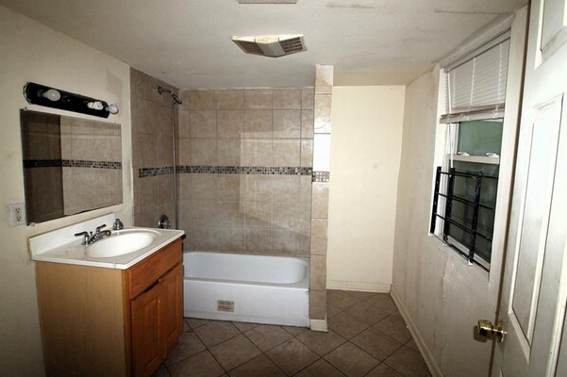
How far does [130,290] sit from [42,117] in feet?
3.73

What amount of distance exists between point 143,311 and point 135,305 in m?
0.12

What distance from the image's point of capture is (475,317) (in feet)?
4.70

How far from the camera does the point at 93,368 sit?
1591 mm

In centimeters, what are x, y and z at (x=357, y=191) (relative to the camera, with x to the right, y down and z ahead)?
(83, 4, 303)

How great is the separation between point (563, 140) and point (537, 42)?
15.0 inches

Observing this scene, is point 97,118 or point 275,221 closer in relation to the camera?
point 97,118

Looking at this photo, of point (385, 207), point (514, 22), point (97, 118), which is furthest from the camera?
point (385, 207)

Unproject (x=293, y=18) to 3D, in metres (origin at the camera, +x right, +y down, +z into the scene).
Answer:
(0.06, -0.90, 1.43)

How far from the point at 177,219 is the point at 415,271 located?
258cm

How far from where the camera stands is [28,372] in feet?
5.19

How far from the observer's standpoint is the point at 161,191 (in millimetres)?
2860

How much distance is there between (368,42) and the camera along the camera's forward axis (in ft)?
5.66

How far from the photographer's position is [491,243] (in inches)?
57.5

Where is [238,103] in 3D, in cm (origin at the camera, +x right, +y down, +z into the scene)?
(-51, -96, 307)

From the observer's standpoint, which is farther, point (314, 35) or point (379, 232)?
point (379, 232)

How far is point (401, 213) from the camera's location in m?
2.78

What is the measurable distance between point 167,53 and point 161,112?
0.94 m

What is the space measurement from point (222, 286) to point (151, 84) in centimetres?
202

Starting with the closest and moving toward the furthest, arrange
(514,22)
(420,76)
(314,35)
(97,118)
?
1. (514,22)
2. (314,35)
3. (97,118)
4. (420,76)

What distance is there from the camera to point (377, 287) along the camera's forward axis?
3106 mm

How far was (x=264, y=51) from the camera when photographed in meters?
1.85

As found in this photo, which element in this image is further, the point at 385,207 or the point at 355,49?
the point at 385,207
